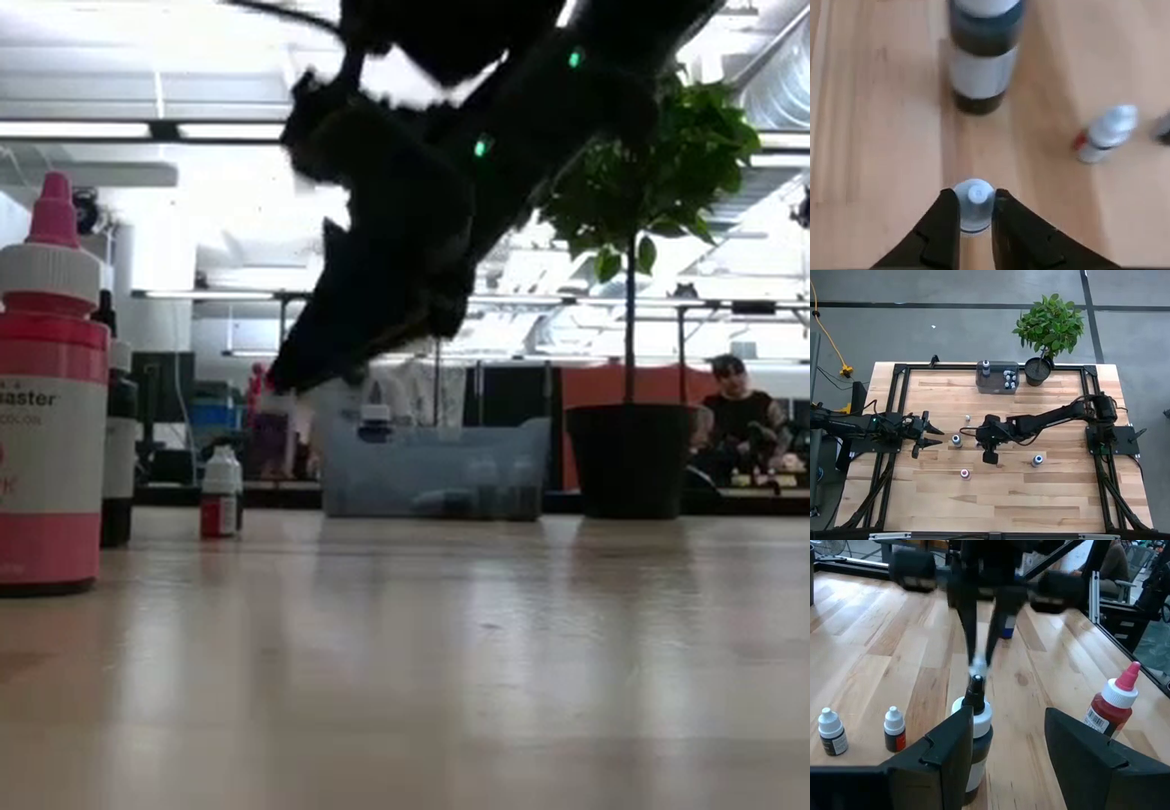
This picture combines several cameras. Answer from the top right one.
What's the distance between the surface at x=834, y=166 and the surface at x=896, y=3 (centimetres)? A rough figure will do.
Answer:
About 13 centimetres, straight-line.
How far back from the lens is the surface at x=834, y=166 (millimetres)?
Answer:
Close to 179 millimetres.
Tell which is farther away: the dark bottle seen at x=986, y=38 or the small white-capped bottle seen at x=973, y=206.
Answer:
The farther one is the dark bottle.
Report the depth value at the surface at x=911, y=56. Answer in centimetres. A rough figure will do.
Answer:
About 22 centimetres.
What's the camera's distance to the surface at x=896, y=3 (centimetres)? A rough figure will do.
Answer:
Around 23 centimetres.
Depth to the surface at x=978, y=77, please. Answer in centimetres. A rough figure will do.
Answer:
Roughly 16 centimetres from the viewpoint.
